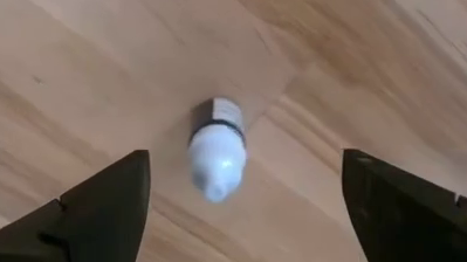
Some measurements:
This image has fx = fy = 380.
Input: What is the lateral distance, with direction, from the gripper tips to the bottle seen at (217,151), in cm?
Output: 0.9 centimetres to the left
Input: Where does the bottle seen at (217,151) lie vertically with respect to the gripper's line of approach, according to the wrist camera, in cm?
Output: 0.3 centimetres up
